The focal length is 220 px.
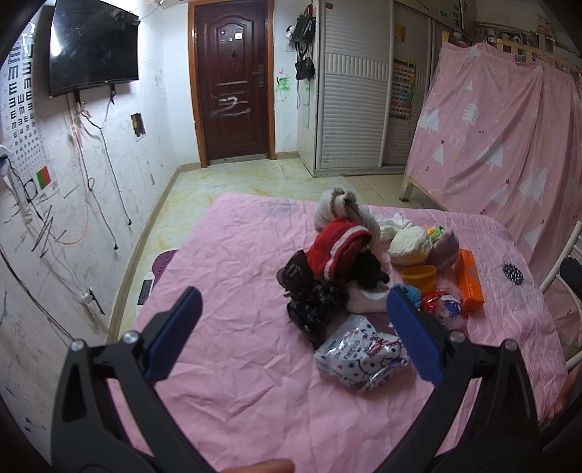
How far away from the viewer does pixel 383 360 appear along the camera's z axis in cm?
13.9

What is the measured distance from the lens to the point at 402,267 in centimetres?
25.4

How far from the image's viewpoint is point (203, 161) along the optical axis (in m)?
2.369

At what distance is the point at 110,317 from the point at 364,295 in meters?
1.199

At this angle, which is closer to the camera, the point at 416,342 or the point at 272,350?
the point at 416,342

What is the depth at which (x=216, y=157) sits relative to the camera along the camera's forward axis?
7.997 feet

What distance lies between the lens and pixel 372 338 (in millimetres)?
153

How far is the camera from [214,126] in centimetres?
220.7

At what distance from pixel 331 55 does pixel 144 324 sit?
82.67 inches

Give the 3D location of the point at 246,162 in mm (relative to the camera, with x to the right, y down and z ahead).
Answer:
(-554, -782, 2491)

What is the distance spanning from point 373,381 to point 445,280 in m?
0.173

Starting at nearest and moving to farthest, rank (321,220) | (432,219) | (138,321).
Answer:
(138,321) < (321,220) < (432,219)

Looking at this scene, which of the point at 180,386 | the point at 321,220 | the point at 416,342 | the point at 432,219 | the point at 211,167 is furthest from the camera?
the point at 211,167

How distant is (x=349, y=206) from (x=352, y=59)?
2.002m

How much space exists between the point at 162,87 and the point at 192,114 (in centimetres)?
49.6

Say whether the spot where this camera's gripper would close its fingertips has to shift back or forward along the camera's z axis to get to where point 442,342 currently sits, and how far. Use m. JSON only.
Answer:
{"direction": "back", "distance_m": 0.069}

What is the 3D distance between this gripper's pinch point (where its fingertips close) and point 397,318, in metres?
0.062

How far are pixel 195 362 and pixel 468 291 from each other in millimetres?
292

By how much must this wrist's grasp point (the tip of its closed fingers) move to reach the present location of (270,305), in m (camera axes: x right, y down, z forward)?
(-0.023, 0.039, 0.083)

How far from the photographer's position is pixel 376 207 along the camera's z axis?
0.360m

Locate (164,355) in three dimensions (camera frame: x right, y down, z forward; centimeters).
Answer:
(-4.9, 4.8, 6.5)

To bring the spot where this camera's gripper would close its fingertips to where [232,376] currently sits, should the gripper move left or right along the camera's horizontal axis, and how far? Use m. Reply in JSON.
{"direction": "left", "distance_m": 0.051}

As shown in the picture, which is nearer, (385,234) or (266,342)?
(266,342)

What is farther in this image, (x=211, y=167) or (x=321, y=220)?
(x=211, y=167)

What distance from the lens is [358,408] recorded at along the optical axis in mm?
129

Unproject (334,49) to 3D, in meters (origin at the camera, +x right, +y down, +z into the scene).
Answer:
(0.341, -1.541, 1.435)

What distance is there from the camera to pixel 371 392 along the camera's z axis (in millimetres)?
140
